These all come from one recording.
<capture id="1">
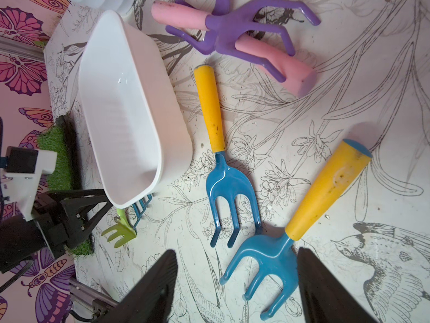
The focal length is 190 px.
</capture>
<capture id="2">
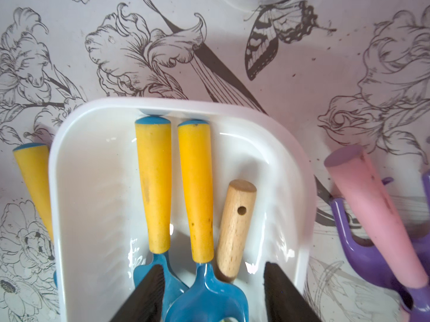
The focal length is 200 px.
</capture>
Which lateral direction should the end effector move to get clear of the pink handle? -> left
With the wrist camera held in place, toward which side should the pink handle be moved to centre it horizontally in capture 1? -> left
